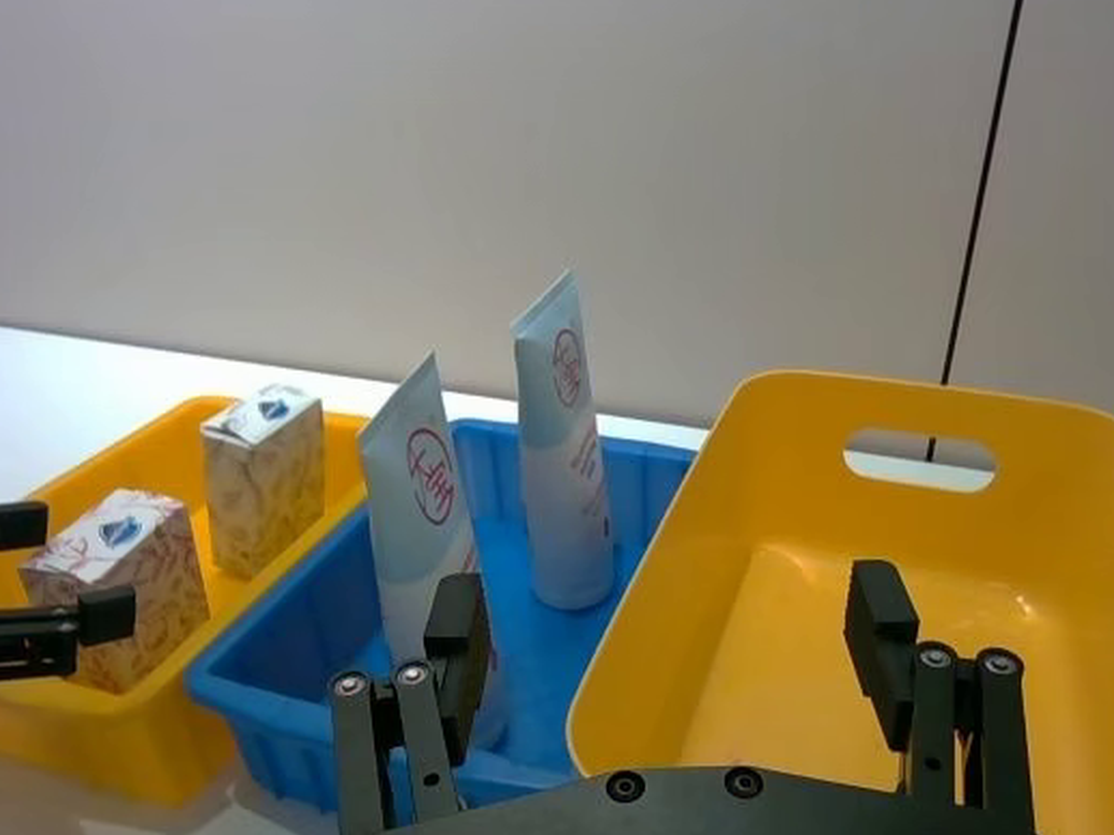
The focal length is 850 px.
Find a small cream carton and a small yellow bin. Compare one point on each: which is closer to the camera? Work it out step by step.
Small cream carton: at (265, 446), depth ~ 43.6 cm
Small yellow bin: at (145, 745), depth ~ 33.3 cm
Comparison: 33.3 < 43.6
Closer to the camera: small yellow bin
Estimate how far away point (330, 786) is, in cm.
34.4
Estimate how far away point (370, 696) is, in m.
0.151
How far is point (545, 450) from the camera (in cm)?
39.3
